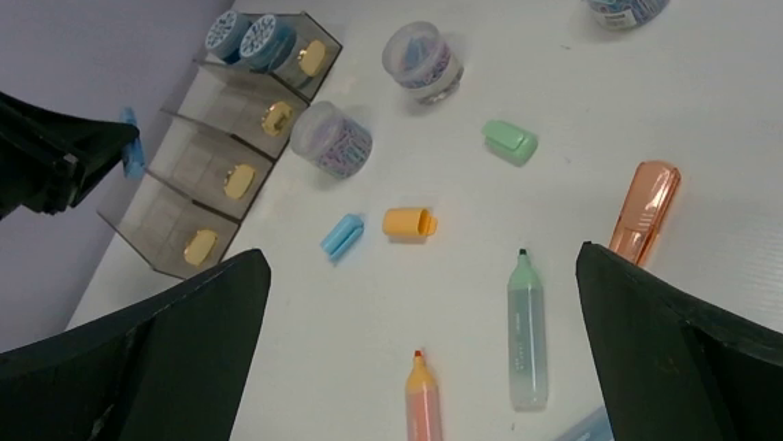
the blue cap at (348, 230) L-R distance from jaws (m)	0.075 left
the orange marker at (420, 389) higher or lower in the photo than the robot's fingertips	lower
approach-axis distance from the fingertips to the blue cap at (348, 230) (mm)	196
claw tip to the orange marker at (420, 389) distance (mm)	253
